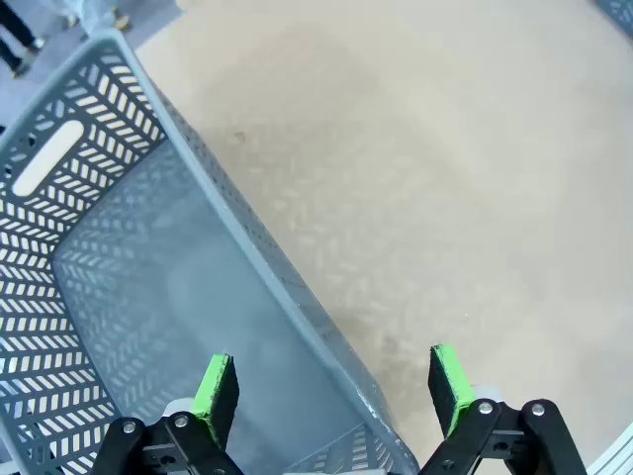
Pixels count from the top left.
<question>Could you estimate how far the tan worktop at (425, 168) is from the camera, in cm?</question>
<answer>Around 25.1 centimetres</answer>
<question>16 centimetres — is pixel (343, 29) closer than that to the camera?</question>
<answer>No</answer>
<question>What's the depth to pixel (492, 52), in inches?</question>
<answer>Around 10.1 inches</answer>
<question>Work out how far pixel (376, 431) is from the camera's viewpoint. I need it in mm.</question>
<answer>Around 112 millimetres</answer>
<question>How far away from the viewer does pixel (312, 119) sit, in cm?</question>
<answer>Around 27.2 centimetres</answer>
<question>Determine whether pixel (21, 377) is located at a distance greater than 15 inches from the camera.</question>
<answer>No</answer>
